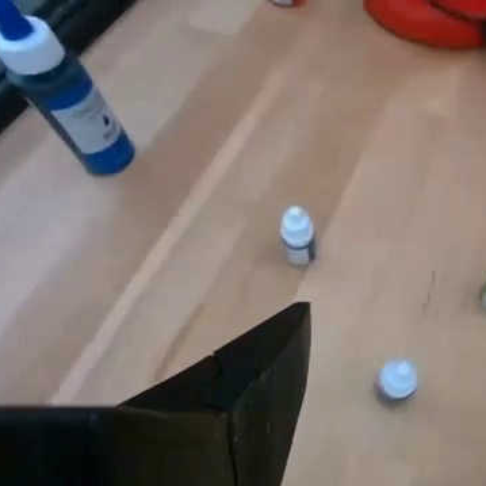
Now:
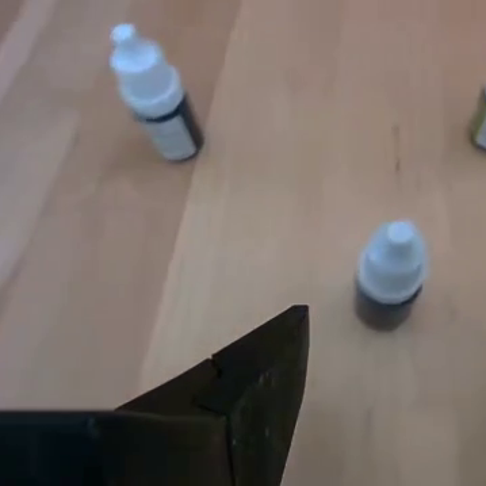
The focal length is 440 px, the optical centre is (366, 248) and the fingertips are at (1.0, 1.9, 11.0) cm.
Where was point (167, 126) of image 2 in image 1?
[299, 252]
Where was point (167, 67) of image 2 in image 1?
[309, 225]
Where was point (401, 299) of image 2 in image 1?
[400, 396]
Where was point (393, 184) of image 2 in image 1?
[418, 318]
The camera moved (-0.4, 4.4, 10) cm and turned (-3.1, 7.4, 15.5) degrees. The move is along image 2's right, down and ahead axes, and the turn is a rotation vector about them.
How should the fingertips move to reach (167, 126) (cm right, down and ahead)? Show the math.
In image 1: (299, 252)
Lens distortion: small
Corrected for the turn = (299, 252) rotated by (3.1, -7.4, -15.5) degrees = (240, 254)
Shift in y = 254 - 126 = 128 px
Pixels from centre = 254 - 248 = 6 px
Depth = (focal length * move down - pixels from centre * move ahead) / shift = (440 * 4.4 - 6 * 10) / 128 = (1936 - 60) / 128 = 1876 / 128 = 14.7 cm
Right of the camera = (x - centre x) * depth / focal length = (167 - 366) * 14.7 / 440 = -6.6 cm
Down from the camera = (y - centre y) * depth / focal length = (126 - 248) * 14.7 / 440 = -4.1 cm
From the fingertips = (right, down, depth) - fingertips = (-6.6, -4.1, 14.7) - (1.0, 1.9, 11.0) = (-7.6, -6.0, 3.7) cm
Would the fingertips close on that exact spot? no
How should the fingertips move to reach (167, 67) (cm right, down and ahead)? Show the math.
In image 1: (309, 225)
Lens distortion: small
Corrected for the turn = (309, 225) rotated by (3.1, -7.4, -15.5) degrees = (243, 225)
Shift in y = 225 - 67 = 158 px
Pixels from centre = 225 - 248 = -23 px
Depth = (focal length * move down - pixels from centre * move ahead) / shift = (440 * 4.4 - (-23) * 10) / 158 = (1936 - (-230)) / 158 = 2166 / 158 = 13.7 cm
Right of the camera = (x - centre x) * depth / focal length = (167 - 366) * 13.7 / 440 = -6.2 cm
Down from the camera = (y - centre y) * depth / focal length = (67 - 248) * 13.7 / 440 = -5.6 cm
From the fingertips = (right, down, depth) - fingertips = (-6.2, -5.6, 13.7) - (1.0, 1.9, 11.0) = (-7.2, -7.5, 2.7) cm
Would the fingertips close on that exact spot? no
